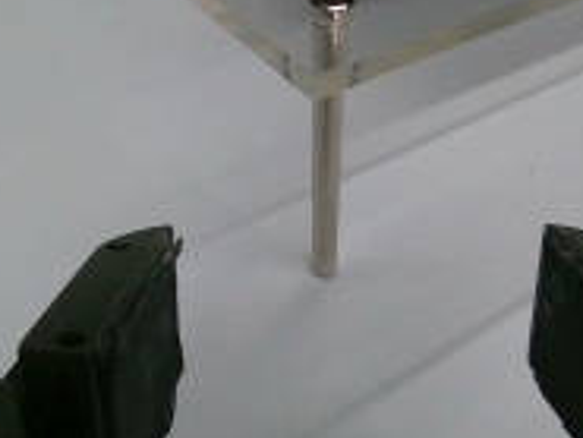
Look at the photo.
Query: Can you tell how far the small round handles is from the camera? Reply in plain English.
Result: I don't see any small round handles in this image.
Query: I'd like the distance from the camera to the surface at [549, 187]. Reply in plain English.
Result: Looks like 19.5 centimetres.
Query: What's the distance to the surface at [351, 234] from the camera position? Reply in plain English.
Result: Close to 17.7 centimetres.
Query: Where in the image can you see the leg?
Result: [329, 149]
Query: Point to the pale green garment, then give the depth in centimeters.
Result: This image doesn't seem to have a pale green garment in it.
